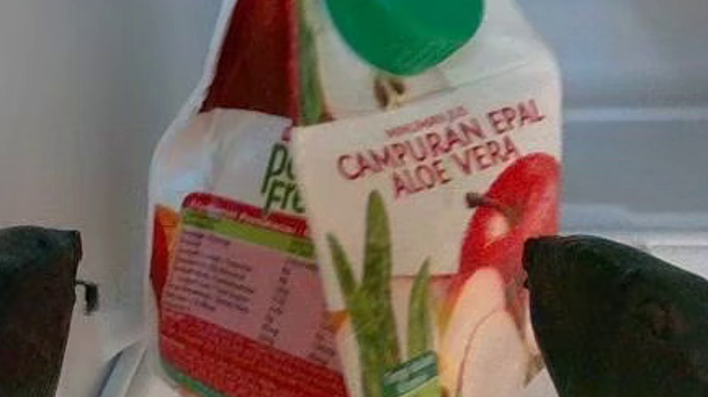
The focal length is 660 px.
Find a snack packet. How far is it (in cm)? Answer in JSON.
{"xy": [357, 164], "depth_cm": 10.1}
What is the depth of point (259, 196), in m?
0.106
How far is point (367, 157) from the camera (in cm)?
10.2
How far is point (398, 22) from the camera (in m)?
0.100
